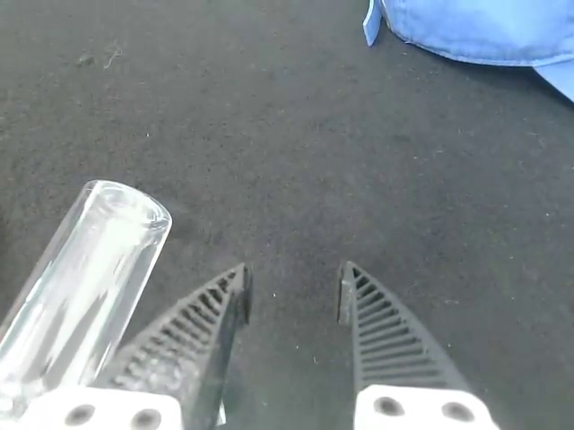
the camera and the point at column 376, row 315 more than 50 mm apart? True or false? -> true
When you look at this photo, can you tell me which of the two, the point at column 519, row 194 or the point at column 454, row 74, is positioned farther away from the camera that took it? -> the point at column 454, row 74
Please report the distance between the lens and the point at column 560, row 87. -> 229 mm
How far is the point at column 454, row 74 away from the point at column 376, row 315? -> 187 mm
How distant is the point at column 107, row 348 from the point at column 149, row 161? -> 97 mm
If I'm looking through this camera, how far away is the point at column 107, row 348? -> 170 mm
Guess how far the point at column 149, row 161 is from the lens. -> 219 mm
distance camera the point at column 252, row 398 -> 167 mm
